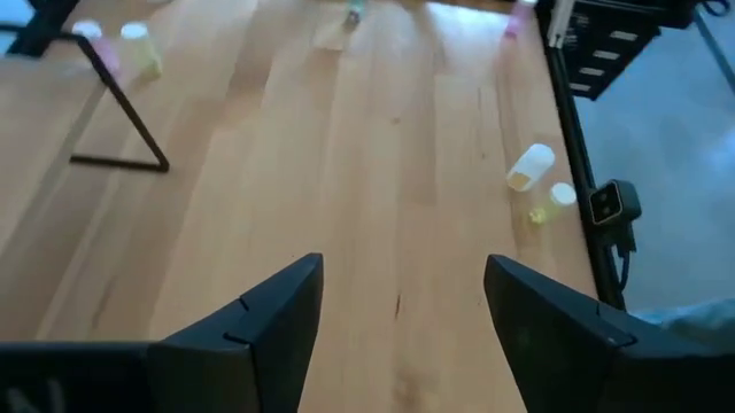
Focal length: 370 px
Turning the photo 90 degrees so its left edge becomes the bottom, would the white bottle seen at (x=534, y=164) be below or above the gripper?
above

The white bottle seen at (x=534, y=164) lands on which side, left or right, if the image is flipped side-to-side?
left

